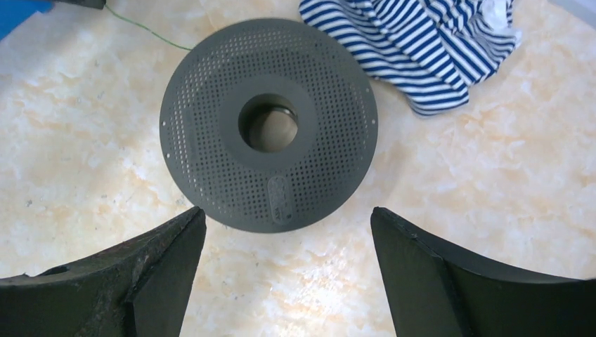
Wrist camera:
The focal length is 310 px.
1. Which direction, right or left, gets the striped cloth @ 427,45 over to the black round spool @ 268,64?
Left
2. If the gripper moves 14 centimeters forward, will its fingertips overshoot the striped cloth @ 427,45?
No
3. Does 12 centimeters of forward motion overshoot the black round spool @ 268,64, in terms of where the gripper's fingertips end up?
No
